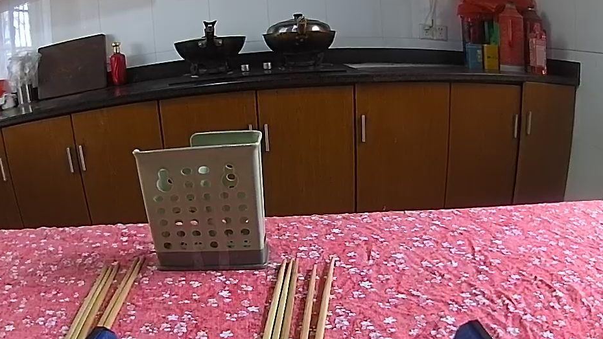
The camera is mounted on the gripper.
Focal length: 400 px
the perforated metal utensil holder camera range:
0.412 metres.
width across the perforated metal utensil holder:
0.130 metres.
